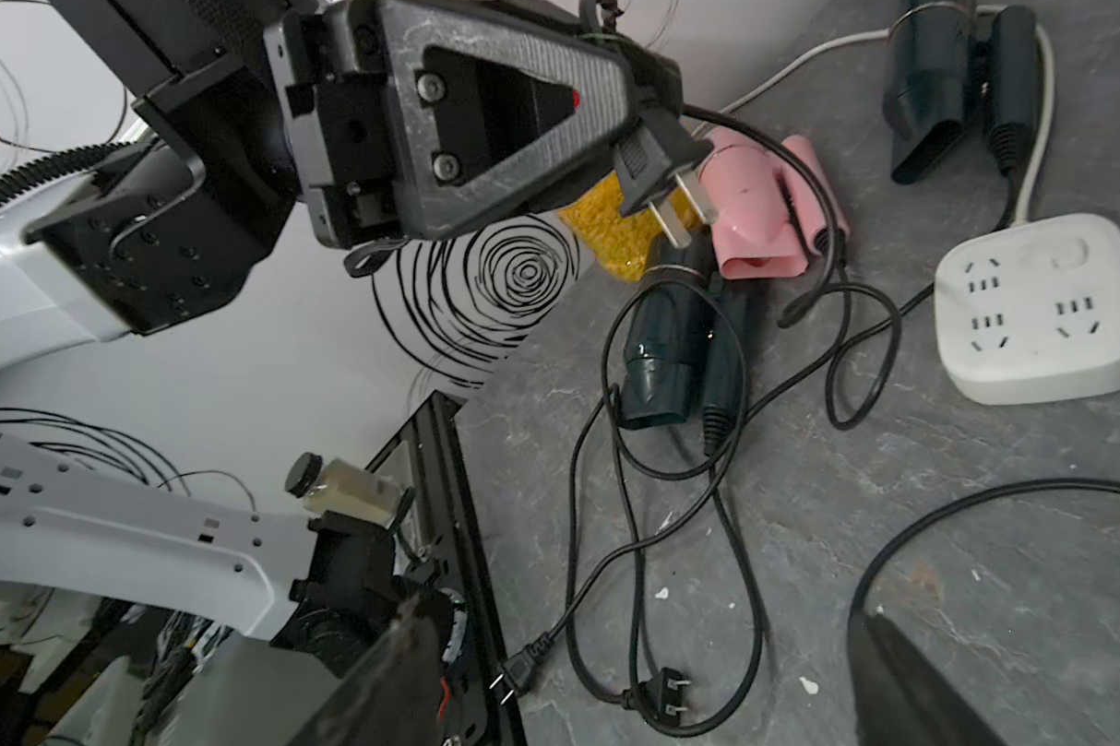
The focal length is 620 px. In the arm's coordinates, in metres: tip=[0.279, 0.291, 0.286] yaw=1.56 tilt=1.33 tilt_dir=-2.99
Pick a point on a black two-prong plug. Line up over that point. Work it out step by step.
Black two-prong plug: at (661, 168)
Spot straight below the gripper: below the picture
Error right in the picture ≈ 0.012 m
Error up in the picture ≈ 0.100 m
Picture right, in the arm's axes = (cos(yaw), sin(yaw)) = (cos(1.56), sin(1.56)) = (0.011, 1.000)
Picture up, in the arm's axes = (-sin(yaw), cos(yaw)) = (-1.000, 0.011)
Move = error right · picture right + error up · picture up = 0.012 · (0.011, 1.000) + 0.100 · (-1.000, 0.011) = (-0.100, 0.013) m
New position = tip + move = (0.279, 0.291) + (-0.100, 0.013) = (0.179, 0.304) m
Distance to move = √((-0.100)² + 0.013²) = 0.101 m
Lined up before moving (within 0.02 m)? 0.101 ≥ 0.02, so no
